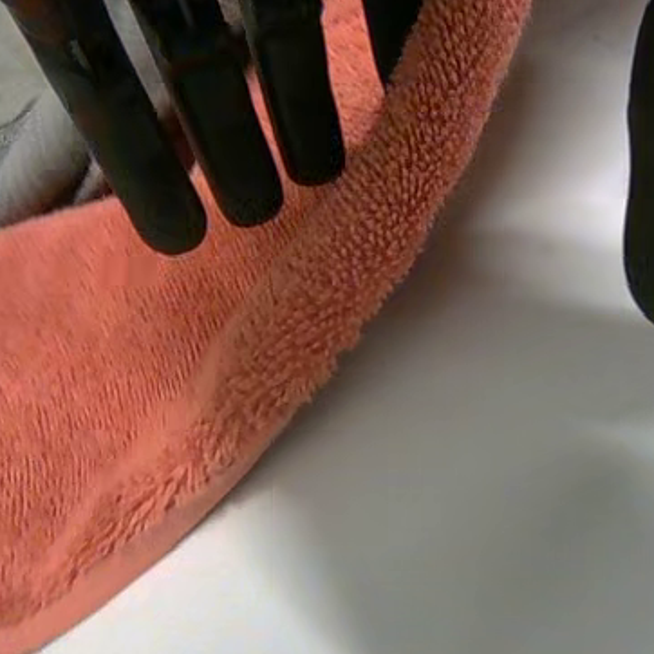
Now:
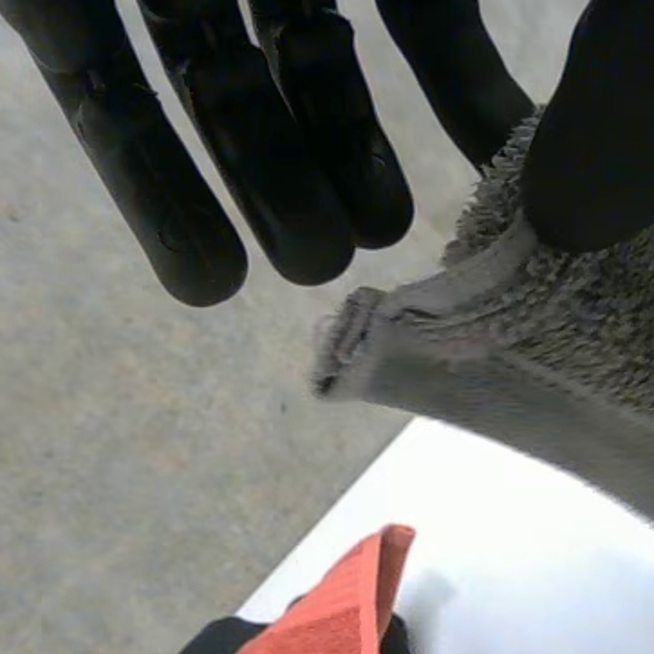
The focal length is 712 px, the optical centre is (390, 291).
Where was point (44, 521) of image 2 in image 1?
out of view
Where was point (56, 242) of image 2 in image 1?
out of view
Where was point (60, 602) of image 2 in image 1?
out of view
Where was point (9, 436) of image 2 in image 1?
out of view
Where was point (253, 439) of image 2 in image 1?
out of view
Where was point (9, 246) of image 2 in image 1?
out of view
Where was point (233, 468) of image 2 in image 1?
out of view
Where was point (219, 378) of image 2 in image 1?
out of view
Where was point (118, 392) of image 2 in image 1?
out of view
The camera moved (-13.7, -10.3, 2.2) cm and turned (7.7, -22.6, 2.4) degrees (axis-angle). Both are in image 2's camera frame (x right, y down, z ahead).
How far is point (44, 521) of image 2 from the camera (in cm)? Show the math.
In image 1: out of view, so can't triangulate
Depth by eye ≈ 59.5 cm
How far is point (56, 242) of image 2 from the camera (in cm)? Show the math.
In image 1: out of view, so can't triangulate
Depth by eye ≈ 58.4 cm
